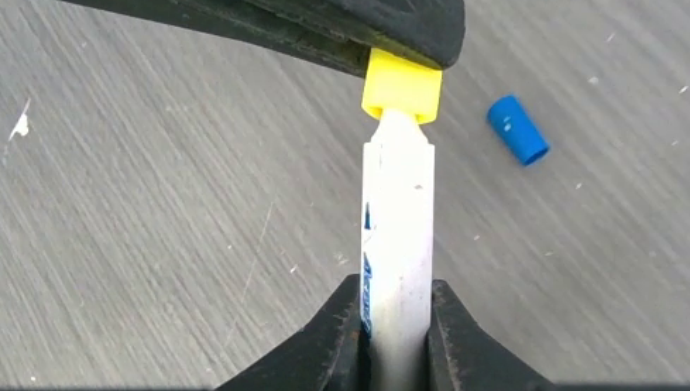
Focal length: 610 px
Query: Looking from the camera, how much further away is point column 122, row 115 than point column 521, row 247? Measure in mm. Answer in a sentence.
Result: Point column 122, row 115 is farther by 55 millimeters.
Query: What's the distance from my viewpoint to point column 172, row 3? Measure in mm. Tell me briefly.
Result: About 92 millimeters from the camera.
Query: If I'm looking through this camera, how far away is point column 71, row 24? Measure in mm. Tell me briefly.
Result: Maybe 348 millimeters.
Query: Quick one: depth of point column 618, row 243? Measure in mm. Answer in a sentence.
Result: Its depth is about 263 millimeters.
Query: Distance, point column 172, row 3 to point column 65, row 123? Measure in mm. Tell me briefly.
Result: Looks like 265 millimeters.
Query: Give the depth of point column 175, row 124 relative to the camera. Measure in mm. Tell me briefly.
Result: Around 319 millimeters.
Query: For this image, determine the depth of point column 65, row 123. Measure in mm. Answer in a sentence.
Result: I'd estimate 330 millimeters.
